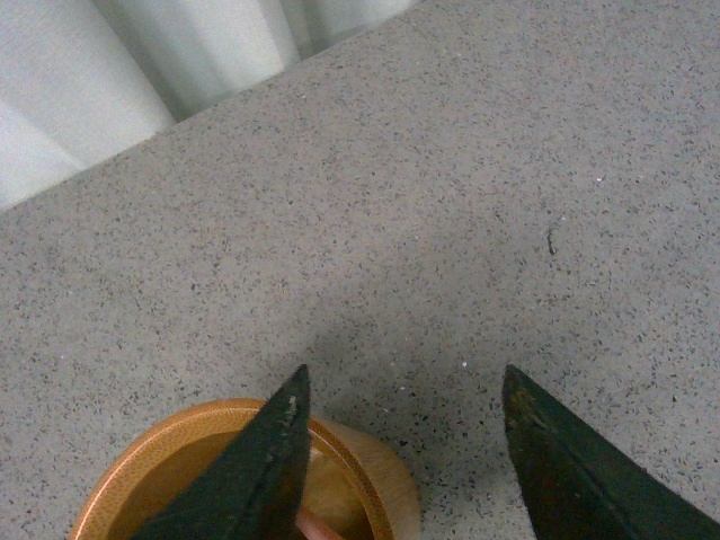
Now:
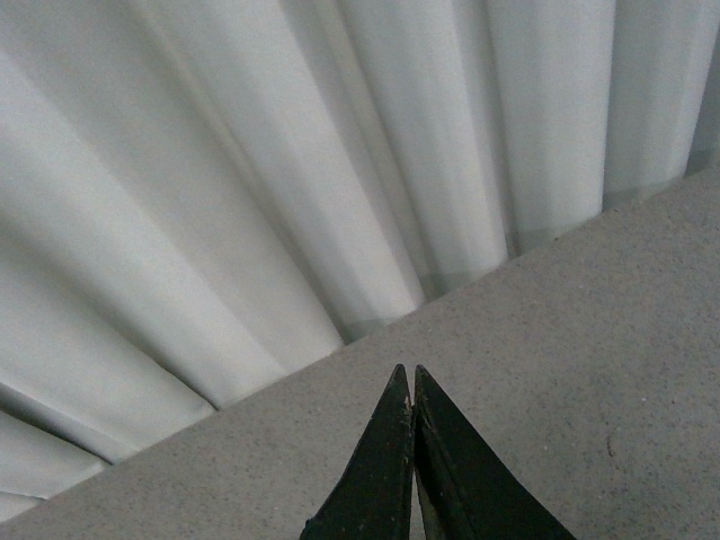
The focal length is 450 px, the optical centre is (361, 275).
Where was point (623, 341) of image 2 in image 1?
[577, 104]
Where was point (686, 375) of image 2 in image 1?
[657, 146]
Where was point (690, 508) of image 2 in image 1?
[648, 313]
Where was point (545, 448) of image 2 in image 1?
[463, 248]
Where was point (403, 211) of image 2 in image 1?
out of view
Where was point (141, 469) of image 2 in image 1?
out of view
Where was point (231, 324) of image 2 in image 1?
out of view
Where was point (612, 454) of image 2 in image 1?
[554, 252]
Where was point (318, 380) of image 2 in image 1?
[131, 173]
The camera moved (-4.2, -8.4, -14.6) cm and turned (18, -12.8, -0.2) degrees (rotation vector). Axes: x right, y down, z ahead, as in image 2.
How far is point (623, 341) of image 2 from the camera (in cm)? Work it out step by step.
In image 1: (577, 104)
Lens distortion: small
Without the rotation = (577, 104) rotated by (-18, 12.8, 0.2) degrees = (697, 242)
Parallax in y = 242 - 341 = -99 px
Pixels from centre = 242 - 275 = -33 px
Depth = (focal length * move down - pixels from centre * move ahead) / parallax = (450 * (-8.4) - (-33) * (-14.6)) / (-99) = (-3780 - 481.8) / (-99) = -4261.8 / (-99) = 43.0 cm
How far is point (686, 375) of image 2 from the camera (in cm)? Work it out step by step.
In image 1: (657, 146)
Lens distortion: small
Without the rotation = (657, 146) rotated by (-18, 12.8, 0.2) degrees = (811, 282)
Parallax in x = 811 - 686 = 125 px
Pixels from centre = 811 - 361 = 450 px
Depth = (focal length * move right - pixels from centre * move ahead) / parallax = (450 * (-4.2) - 450 * (-14.6)) / 125 = (-1890 - (-6570)) / 125 = 4680 / 125 = 37.4 cm
